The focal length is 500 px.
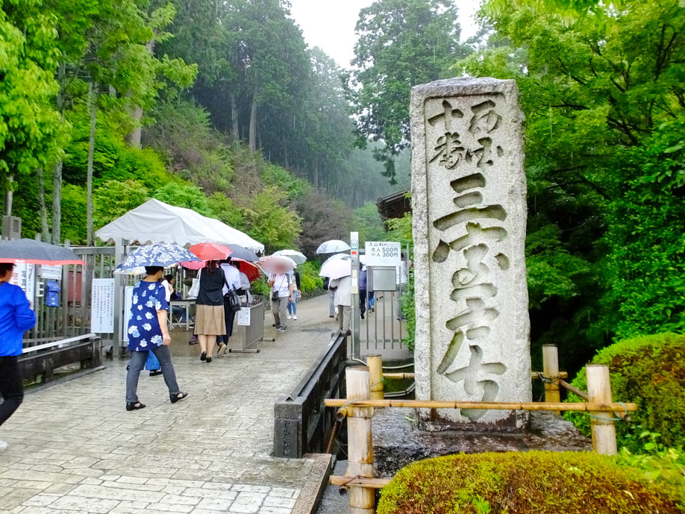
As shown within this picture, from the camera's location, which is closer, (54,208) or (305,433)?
(305,433)

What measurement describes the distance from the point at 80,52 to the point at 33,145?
9.29 feet

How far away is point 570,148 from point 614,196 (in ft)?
2.71

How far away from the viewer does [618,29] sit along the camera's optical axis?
6.36 m

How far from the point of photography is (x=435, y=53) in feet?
100

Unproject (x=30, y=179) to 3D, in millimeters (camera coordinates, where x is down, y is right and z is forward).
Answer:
(-2429, -9775, 15322)

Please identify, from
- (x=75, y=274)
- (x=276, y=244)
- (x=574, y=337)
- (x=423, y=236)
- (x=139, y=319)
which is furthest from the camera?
(x=276, y=244)

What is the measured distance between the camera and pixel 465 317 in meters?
4.16

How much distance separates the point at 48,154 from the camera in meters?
9.08

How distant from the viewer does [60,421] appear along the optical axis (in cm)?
542

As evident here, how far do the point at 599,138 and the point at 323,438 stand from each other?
5.04 m

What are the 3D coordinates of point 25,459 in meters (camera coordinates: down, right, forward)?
(1.79, -2.81, 4.32)

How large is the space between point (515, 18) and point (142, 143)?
25.1 m

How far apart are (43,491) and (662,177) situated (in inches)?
243

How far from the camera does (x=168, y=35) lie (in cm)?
1408

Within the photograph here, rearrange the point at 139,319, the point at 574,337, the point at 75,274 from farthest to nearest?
the point at 75,274
the point at 574,337
the point at 139,319

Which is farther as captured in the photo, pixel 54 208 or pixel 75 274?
pixel 54 208

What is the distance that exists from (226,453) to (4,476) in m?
1.78

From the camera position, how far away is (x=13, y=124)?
8063 millimetres

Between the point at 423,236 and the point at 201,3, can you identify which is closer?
the point at 423,236

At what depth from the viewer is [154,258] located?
684 cm

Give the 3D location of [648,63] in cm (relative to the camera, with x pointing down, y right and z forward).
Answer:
(-247, 389, 651)

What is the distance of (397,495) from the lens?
2.02 metres
